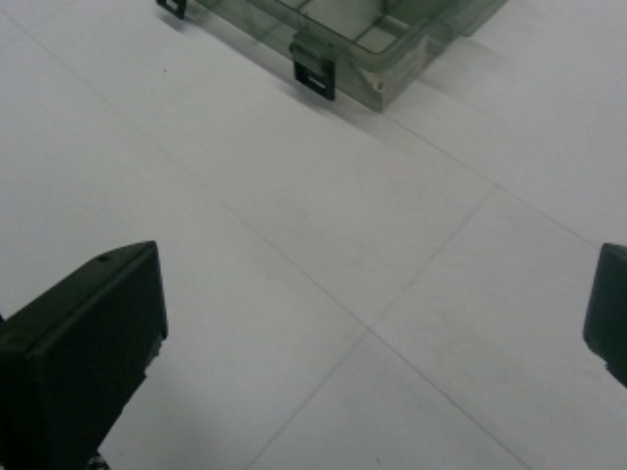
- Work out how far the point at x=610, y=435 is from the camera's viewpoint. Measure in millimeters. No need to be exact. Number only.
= 151
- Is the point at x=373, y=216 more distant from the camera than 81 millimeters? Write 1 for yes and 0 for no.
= 1
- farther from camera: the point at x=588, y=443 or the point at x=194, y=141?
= point at x=194, y=141
